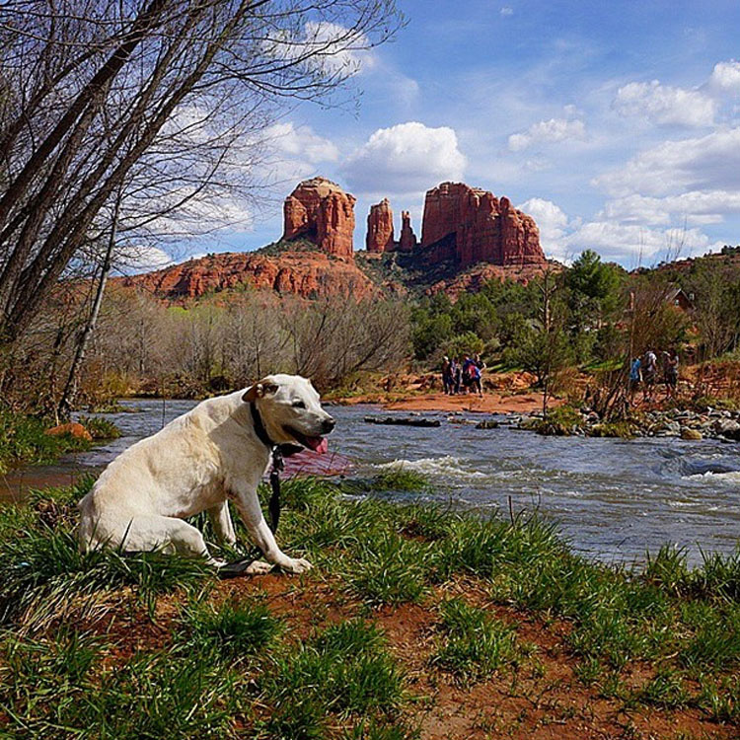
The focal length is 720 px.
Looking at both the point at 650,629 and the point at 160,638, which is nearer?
the point at 160,638

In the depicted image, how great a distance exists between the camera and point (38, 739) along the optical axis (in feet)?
8.33

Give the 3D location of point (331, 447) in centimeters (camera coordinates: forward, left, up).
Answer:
(1585, 86, -171)

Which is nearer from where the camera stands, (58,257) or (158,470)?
(158,470)

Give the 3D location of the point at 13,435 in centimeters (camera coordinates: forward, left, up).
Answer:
(1093, 544, -100)

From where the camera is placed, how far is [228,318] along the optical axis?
48.4 metres

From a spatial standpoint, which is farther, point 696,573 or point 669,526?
point 669,526

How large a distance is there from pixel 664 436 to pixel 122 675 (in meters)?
18.9

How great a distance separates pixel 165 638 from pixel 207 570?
559 millimetres

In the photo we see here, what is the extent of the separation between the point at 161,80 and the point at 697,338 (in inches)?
1446

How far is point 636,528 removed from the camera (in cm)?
820

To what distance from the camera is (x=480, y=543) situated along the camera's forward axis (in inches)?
184

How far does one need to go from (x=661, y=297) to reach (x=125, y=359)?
27.4m

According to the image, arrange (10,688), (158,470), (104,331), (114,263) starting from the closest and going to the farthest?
(10,688)
(158,470)
(114,263)
(104,331)

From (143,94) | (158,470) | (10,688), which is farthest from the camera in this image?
(143,94)

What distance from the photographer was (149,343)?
41094mm

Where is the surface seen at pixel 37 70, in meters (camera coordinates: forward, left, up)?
(7.52, 3.49, 3.14)

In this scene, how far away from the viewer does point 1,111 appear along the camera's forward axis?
785cm

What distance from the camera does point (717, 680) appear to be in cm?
339

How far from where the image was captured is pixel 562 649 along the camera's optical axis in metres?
3.58

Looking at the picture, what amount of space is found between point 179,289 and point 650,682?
100ft

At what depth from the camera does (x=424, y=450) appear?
16359 millimetres

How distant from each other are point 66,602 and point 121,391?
25243 millimetres
